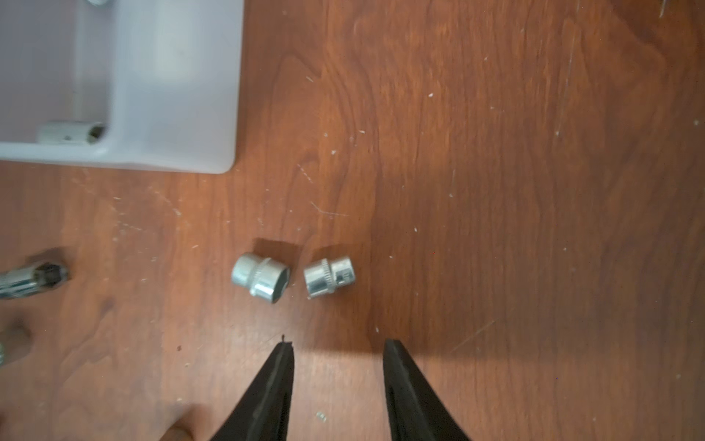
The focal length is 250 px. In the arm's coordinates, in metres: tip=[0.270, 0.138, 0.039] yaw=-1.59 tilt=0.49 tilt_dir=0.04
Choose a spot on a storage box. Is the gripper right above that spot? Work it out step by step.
Storage box: at (183, 95)
Where the gripper would land: (344, 324)
Gap right in the image: about -0.054 m
Gap up in the image: about 0.088 m
Image right, in the arm's axes = (cos(yaw), sin(yaw)) = (cos(-1.59), sin(-1.59)) = (-0.019, -1.000)
Image up, in the arm's axes = (-sin(yaw), cos(yaw)) = (1.000, -0.019)
Move = gap right * image right + gap up * image up = -0.054 * (-0.019, -1.000) + 0.088 * (1.000, -0.019) = (0.089, 0.052) m
Target = tip + move = (0.270, 0.138) + (0.089, 0.052) = (0.359, 0.190) m
Distance to move = sqrt(0.089^2 + 0.052^2) = 0.103 m
Lined up (within 0.02 m)? 0.103 >= 0.02, so no
